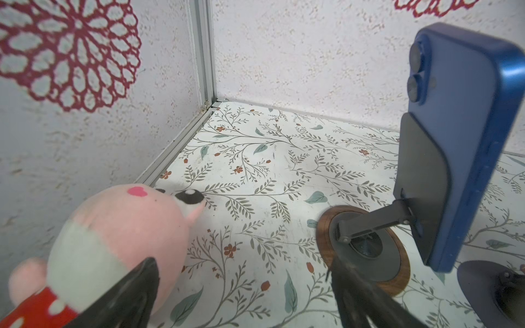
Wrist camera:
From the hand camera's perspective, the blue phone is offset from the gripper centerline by 7.9 cm up.
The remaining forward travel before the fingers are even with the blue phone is 2.0 cm.
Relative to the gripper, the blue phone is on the right.
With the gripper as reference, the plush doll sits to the left.
